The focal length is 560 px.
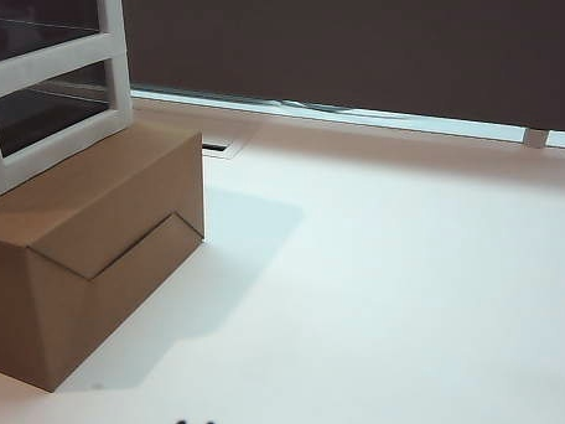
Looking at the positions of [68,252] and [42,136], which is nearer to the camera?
[68,252]

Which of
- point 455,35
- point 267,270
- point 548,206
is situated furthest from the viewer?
point 455,35

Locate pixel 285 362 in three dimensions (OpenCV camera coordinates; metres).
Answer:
(0.002, 0.087, 0.324)

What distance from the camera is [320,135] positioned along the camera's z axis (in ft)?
2.146

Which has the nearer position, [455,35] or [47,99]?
[47,99]

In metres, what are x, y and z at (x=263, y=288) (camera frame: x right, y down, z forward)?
(-0.013, 0.053, 0.387)

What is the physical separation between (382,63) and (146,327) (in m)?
0.417

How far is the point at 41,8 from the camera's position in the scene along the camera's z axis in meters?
0.316

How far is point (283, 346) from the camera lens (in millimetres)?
337

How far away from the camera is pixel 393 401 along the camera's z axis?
0.998ft

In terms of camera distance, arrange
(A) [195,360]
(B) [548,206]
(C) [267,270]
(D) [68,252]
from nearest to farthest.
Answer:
(D) [68,252] → (A) [195,360] → (C) [267,270] → (B) [548,206]

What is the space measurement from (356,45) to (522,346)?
0.390 meters

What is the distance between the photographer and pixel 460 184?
55.2cm

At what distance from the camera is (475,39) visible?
593 millimetres

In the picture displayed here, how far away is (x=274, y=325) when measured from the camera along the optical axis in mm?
353

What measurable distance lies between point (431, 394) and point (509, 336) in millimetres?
79

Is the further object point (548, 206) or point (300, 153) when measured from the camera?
point (300, 153)

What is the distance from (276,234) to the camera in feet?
1.479

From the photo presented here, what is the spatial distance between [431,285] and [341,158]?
0.228 metres

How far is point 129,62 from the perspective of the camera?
719 mm

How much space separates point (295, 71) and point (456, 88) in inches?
7.04

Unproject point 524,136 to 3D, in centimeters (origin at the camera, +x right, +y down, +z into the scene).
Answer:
(26.7, -8.3, 64.6)

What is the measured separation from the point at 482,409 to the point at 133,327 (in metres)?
0.205
